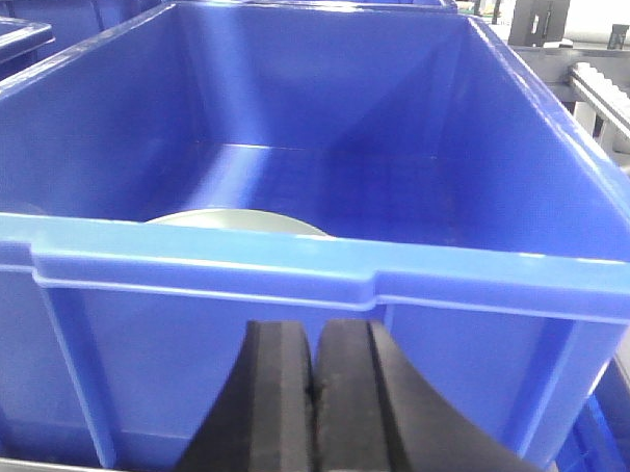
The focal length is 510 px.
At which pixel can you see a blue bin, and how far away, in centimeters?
(294, 270), 17.9 centimeters

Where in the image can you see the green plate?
(236, 221)

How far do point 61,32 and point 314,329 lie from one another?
0.514 metres

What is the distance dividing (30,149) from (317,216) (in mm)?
268

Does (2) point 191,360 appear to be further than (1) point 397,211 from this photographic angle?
No

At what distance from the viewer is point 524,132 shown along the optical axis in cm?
34.0

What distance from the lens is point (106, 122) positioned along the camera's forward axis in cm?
43.6

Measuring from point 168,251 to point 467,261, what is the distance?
0.107 m

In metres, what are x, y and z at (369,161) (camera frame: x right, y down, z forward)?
(0.067, -0.091, 0.624)

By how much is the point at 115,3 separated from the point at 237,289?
479 mm

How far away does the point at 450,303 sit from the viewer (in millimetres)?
185

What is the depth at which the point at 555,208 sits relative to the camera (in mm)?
280

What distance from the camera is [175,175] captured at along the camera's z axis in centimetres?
57.6

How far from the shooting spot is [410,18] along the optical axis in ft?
1.818

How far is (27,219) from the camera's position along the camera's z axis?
0.661ft

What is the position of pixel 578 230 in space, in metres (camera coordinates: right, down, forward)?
(0.128, -0.003, 0.251)

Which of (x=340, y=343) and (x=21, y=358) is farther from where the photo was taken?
(x=21, y=358)

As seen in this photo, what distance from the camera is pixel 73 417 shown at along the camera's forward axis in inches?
10.66

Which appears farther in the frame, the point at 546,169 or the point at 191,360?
the point at 546,169
